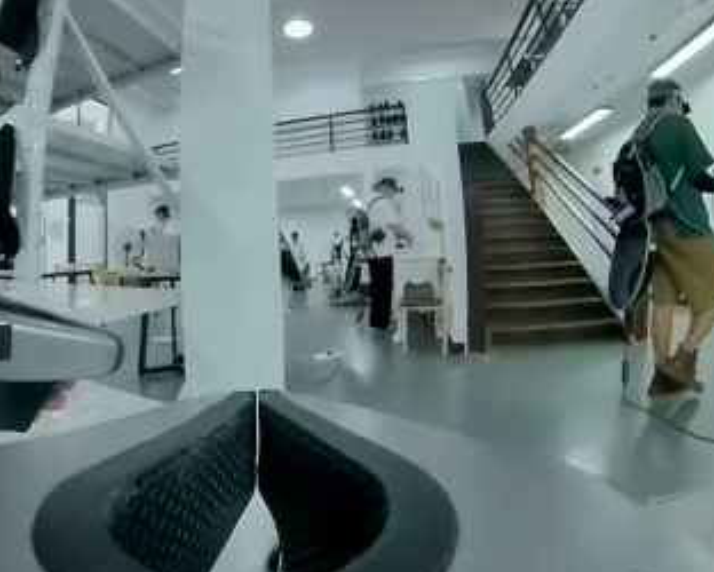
pixel <101, 147> further than 430 mm from cam
True or false?

True

Compare pixel <188, 273> with pixel <502, 133>: which one is closer to the camera?

Going with pixel <188, 273>.

How far does pixel <527, 385> sit from pixel <319, 335> (mm)?

Roughly 1800 mm in a straight line.

does pixel <99, 53> sit further than 370 mm away from the lens
True or false?

True

Now determine: pixel <257, 72> or pixel <319, 335>, which is farther from the camera?

I'd go with pixel <319, 335>.

